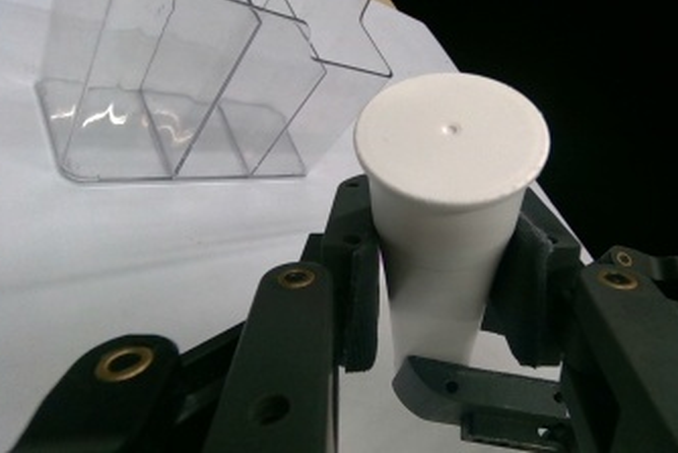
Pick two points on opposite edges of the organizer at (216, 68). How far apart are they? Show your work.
Real span: about 15.3 cm
Edge pixels: (41, 74), (390, 74)
Span in the image = 390 - 41 = 349 px
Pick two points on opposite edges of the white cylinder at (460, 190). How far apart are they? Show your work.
Real span: about 5.1 cm
Edge pixels: (439, 74), (483, 307)
Span in the image = sqrt((483 - 439)^2 + (307 - 74)^2) = 237 px
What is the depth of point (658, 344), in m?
0.060
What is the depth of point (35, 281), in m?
0.150
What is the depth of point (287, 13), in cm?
21.3
